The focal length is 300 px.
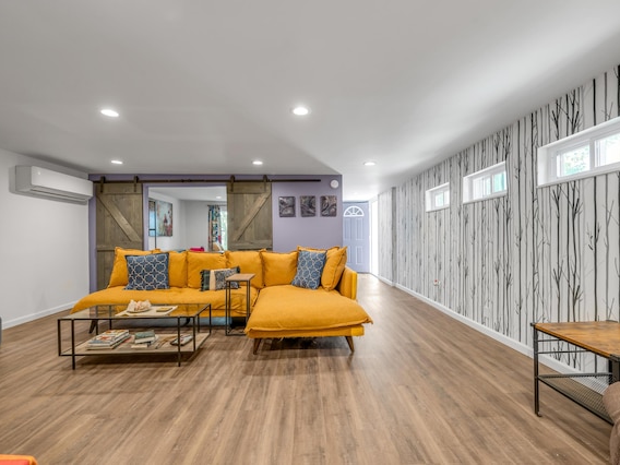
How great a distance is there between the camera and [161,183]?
5.52 m

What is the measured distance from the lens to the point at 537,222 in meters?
2.74

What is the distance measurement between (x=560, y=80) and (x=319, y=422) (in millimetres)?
2933

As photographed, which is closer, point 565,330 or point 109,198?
point 565,330

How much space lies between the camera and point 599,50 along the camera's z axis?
6.08 ft

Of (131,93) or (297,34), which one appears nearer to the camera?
(297,34)

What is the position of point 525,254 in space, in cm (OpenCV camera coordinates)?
(209, 22, 290)

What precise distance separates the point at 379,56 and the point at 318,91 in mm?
595

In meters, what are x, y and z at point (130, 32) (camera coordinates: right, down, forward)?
(-1.01, -1.12, 1.69)

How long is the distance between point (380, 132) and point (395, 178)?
2.79 metres

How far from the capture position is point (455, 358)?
2791 millimetres

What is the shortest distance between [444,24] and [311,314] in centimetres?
234

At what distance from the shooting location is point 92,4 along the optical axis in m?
1.49

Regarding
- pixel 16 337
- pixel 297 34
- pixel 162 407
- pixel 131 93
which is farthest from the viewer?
pixel 16 337

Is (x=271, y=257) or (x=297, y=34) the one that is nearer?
(x=297, y=34)

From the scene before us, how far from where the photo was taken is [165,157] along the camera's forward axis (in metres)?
4.43

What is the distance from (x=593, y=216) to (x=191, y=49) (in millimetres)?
3019

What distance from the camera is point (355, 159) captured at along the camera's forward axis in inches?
180

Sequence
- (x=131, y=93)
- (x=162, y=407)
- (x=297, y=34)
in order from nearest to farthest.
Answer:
(x=297, y=34) → (x=162, y=407) → (x=131, y=93)

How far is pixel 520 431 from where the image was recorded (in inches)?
68.4

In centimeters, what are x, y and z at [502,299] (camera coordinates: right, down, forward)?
(207, 72, 321)

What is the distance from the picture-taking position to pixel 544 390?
2222mm

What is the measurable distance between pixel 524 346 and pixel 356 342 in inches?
62.9
